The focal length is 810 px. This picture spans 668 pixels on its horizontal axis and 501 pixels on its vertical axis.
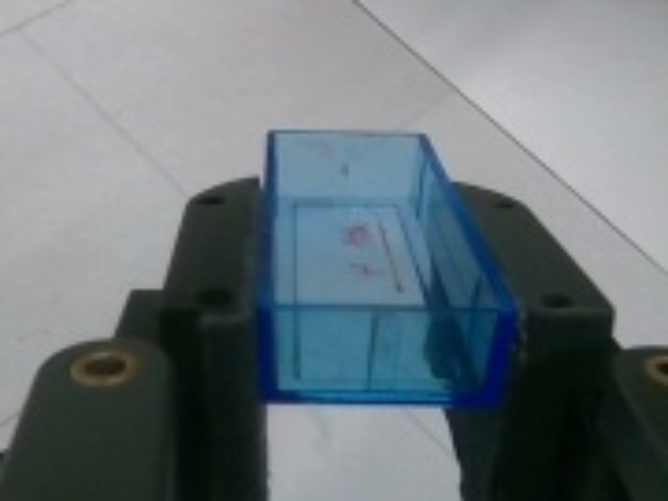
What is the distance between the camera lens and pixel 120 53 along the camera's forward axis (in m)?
0.233

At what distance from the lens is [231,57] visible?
0.796 feet

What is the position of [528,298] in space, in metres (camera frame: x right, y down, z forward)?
(0.021, 0.005, 0.090)

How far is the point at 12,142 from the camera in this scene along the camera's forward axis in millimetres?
208

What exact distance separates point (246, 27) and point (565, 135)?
0.105m

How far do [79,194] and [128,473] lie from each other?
0.152m

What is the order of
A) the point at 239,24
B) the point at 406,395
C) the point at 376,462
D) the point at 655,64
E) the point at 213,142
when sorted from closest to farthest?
the point at 406,395
the point at 376,462
the point at 213,142
the point at 239,24
the point at 655,64

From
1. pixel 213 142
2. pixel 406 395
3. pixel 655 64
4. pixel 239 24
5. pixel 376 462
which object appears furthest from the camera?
pixel 655 64

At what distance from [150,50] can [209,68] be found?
0.018m

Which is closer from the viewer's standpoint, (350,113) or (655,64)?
(350,113)

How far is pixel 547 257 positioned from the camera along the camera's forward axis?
10.0 cm

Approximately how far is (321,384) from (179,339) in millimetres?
17

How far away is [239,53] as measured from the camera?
0.244 m

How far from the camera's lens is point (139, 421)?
0.070 m

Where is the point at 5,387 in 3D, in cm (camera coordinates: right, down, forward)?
(-7.3, 3.0, 17.3)

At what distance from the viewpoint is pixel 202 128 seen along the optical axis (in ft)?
0.741

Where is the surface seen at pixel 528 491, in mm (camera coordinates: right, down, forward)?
(23, 28, 93)

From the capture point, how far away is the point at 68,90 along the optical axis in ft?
0.725

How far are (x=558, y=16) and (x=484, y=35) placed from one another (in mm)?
33

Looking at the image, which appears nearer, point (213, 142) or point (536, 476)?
point (536, 476)

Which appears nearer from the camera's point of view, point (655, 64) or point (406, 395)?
point (406, 395)

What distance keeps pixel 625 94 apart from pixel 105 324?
18.9cm

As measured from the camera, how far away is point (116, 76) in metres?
0.228
